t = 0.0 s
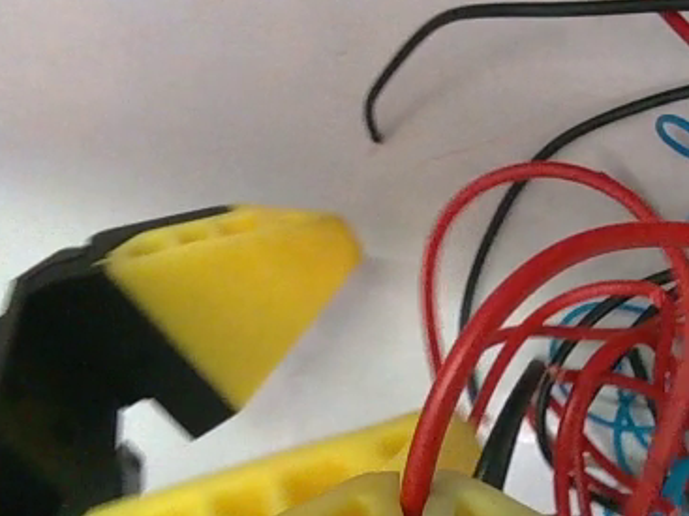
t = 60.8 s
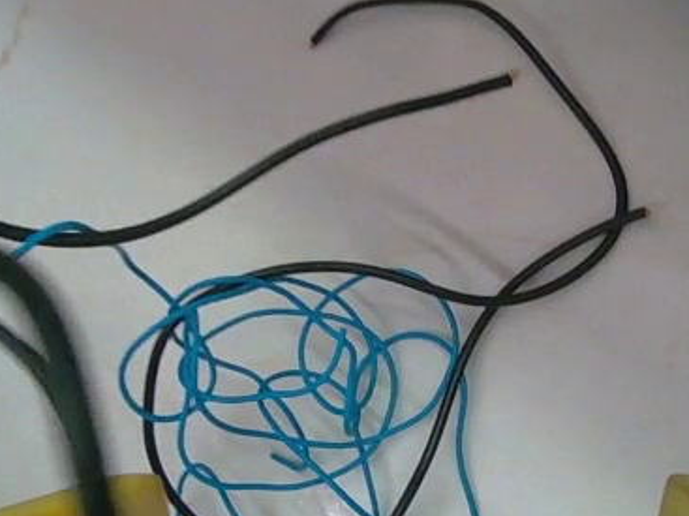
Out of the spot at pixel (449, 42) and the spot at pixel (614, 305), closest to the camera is the spot at pixel (614, 305).
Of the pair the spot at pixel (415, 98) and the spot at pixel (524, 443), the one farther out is the spot at pixel (415, 98).
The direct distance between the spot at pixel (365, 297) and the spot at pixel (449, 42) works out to 8.8 cm.
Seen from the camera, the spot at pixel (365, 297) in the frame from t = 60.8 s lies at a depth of 24.1 cm.
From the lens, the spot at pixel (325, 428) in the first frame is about 26.9 cm away.
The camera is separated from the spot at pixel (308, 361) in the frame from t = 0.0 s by 26.8 cm.
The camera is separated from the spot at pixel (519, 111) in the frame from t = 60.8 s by 22.2 cm.
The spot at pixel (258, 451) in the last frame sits 25.4 cm from the camera.
